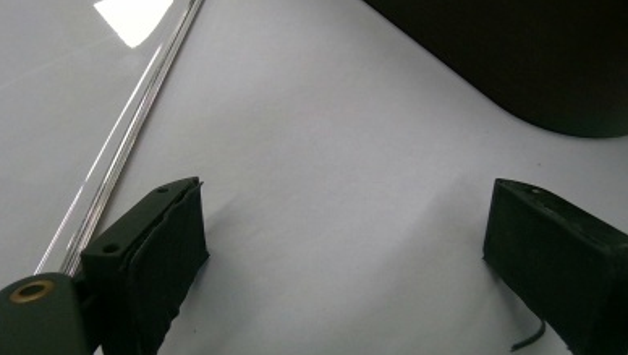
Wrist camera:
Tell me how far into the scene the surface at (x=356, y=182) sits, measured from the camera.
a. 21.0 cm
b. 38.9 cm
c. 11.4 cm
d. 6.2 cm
c. 11.4 cm
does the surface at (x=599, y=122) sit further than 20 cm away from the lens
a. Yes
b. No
b. No
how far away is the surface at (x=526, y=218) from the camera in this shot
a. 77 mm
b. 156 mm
a. 77 mm
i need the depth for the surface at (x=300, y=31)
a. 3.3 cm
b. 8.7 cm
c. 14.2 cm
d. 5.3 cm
c. 14.2 cm
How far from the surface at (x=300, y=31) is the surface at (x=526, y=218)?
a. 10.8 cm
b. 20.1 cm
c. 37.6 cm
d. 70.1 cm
a. 10.8 cm
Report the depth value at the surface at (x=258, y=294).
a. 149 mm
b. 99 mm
b. 99 mm
